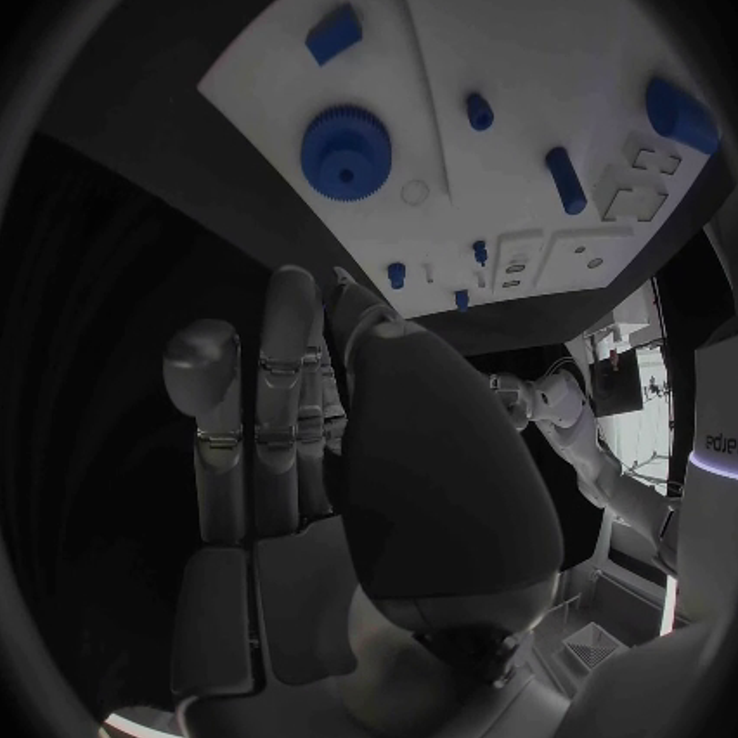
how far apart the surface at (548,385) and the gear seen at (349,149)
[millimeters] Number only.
417
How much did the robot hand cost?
Can't tell from the photo.
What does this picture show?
A wide-angle view past a dark robotic hand shows a pale board holding blue gears, pegs and other parts, with a white robot arm to the right.
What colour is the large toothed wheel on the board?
The large toothed wheel is blue.
